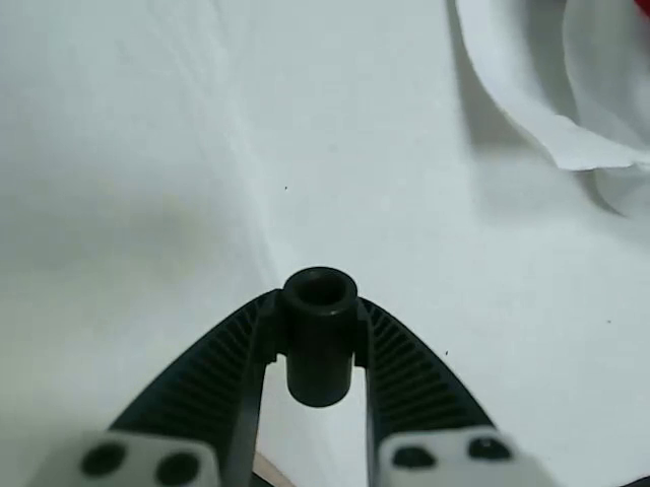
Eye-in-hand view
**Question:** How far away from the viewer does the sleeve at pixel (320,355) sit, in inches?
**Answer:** Roughly 5.0 inches from the viewpoint.

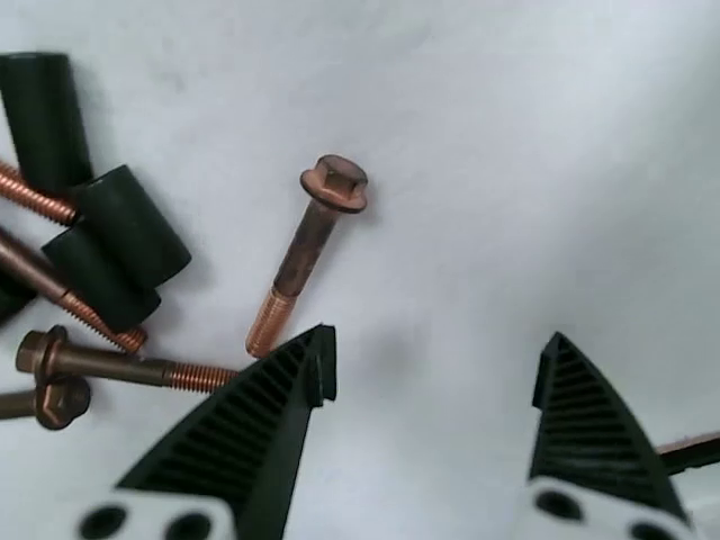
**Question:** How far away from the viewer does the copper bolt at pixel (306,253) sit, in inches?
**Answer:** Roughly 6.2 inches from the viewpoint.

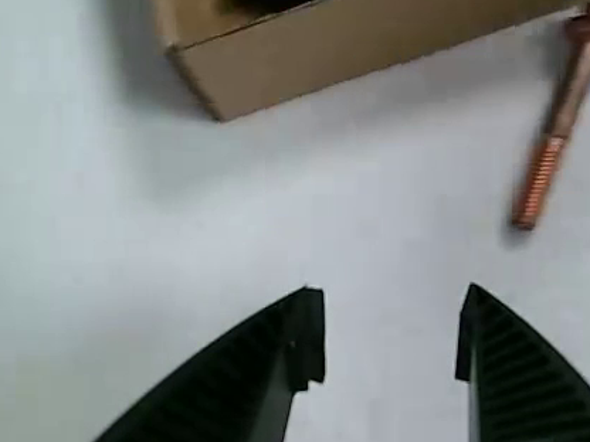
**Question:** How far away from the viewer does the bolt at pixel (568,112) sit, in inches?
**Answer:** Roughly 7.8 inches from the viewpoint.

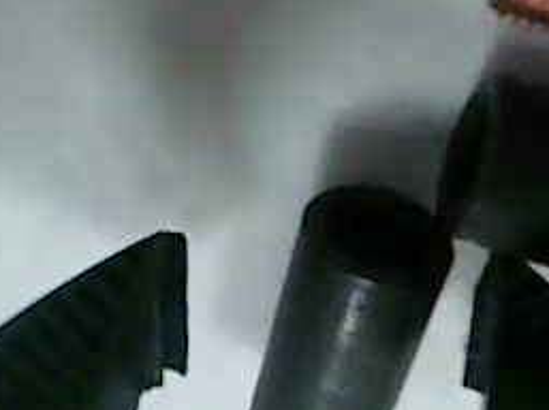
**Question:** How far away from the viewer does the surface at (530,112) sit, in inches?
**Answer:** Roughly 3.9 inches from the viewpoint.

